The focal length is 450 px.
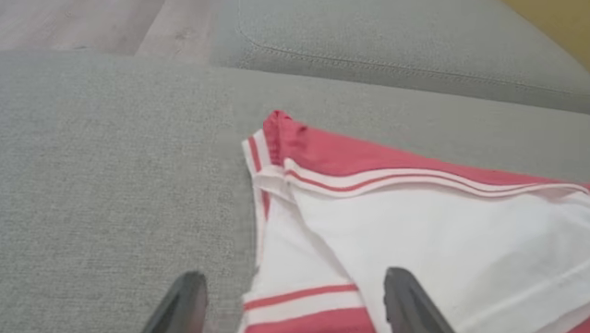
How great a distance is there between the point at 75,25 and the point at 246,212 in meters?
1.454

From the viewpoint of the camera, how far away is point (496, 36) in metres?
0.673

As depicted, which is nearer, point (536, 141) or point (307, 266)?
point (307, 266)

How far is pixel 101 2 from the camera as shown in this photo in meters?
1.680

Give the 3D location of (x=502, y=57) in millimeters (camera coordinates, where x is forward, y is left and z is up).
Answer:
(637, -279, 144)

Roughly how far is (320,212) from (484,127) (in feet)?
0.660

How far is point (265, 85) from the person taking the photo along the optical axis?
0.379 metres

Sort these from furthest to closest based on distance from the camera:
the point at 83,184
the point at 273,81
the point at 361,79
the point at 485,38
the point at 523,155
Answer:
the point at 485,38 > the point at 361,79 > the point at 273,81 > the point at 523,155 > the point at 83,184

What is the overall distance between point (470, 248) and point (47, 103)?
276 millimetres

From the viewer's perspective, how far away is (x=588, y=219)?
0.203m

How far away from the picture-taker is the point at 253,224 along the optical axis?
222 mm

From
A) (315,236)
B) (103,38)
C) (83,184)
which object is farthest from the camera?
(103,38)

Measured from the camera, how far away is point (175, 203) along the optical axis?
0.228 metres

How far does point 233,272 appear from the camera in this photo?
19.4 centimetres

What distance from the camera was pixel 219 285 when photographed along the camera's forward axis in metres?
0.188

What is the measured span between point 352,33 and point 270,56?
0.368ft

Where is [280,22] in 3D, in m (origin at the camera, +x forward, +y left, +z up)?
(0.616, 0.019, 0.181)

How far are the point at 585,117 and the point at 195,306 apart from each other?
1.481 feet

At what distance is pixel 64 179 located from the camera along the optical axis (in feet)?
0.773

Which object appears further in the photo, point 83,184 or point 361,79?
point 361,79

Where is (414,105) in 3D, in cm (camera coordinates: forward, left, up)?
(38.0, -9.6, 4.8)

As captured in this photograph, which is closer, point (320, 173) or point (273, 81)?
point (320, 173)

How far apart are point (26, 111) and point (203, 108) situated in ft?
0.368
